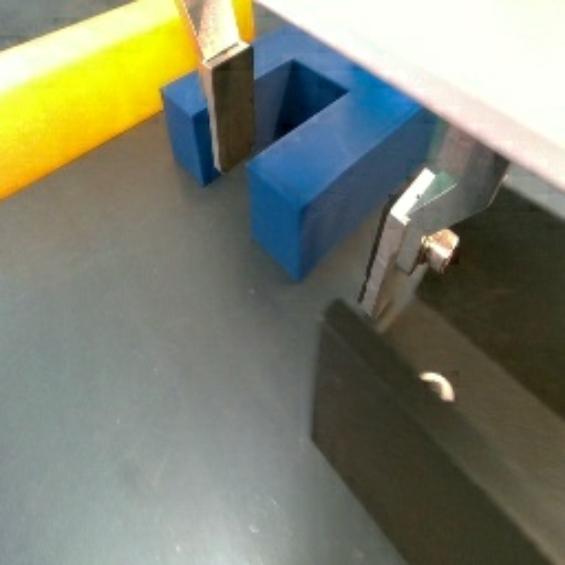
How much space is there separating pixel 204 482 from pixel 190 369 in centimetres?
3.1

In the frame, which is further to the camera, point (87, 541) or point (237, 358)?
point (237, 358)

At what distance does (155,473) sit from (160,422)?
0.042 ft

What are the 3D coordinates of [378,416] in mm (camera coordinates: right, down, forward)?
(22, 21, 73)

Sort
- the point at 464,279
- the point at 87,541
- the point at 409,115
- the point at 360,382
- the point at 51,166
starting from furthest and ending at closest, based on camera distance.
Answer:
the point at 51,166, the point at 409,115, the point at 464,279, the point at 87,541, the point at 360,382

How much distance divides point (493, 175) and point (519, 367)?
0.171ft

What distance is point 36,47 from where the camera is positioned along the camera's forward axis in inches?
7.11

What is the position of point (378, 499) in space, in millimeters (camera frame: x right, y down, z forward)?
(27, 43, 91)

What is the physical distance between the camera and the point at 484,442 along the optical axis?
6.0cm

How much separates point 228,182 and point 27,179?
10.8cm

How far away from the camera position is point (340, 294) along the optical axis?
0.141m

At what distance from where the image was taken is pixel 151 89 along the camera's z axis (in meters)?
0.210

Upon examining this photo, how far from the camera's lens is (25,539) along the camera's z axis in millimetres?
99

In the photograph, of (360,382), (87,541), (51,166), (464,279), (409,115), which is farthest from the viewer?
(51,166)

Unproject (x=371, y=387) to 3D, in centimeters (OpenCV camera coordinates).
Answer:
(2.0, 1.6, 7.0)

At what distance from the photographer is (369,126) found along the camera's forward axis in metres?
0.148

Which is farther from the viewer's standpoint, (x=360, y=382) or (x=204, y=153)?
(x=204, y=153)

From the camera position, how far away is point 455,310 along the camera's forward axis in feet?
0.401

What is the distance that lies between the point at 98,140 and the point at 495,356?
0.700ft

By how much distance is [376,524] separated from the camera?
0.098 meters

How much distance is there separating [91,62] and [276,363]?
158 mm

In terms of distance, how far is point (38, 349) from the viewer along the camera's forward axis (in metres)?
0.131

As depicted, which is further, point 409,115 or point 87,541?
point 409,115
